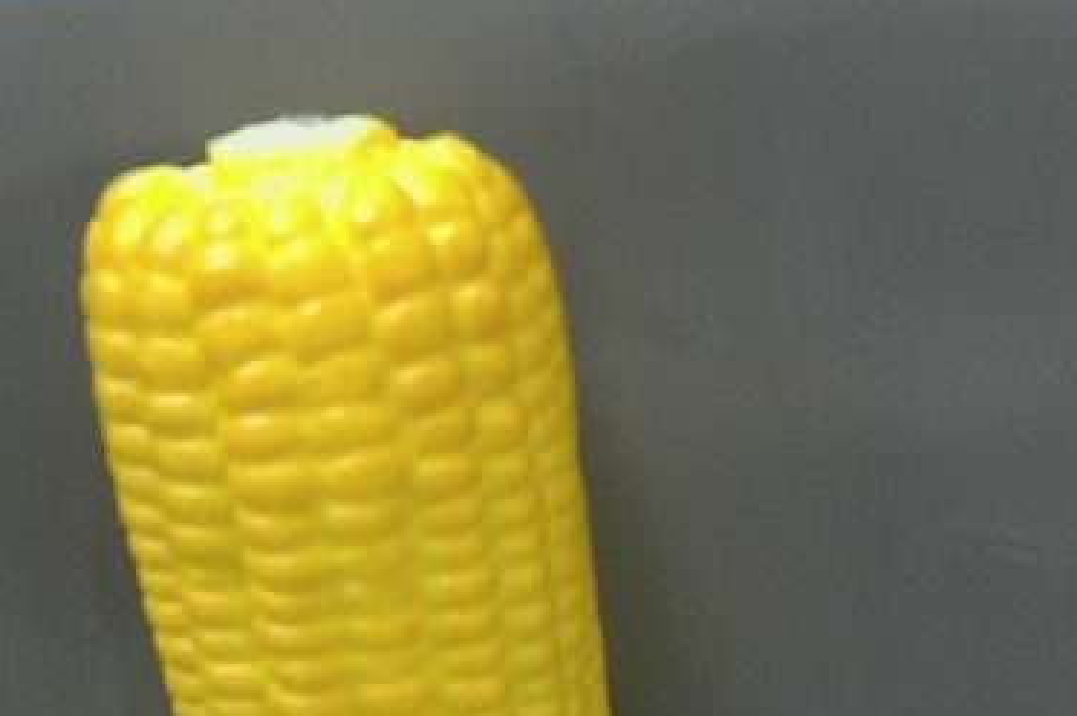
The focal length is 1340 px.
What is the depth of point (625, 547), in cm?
17.5
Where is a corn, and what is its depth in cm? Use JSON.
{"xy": [324, 330], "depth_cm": 12.0}
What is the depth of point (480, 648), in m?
0.130
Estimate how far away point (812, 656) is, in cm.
17.9
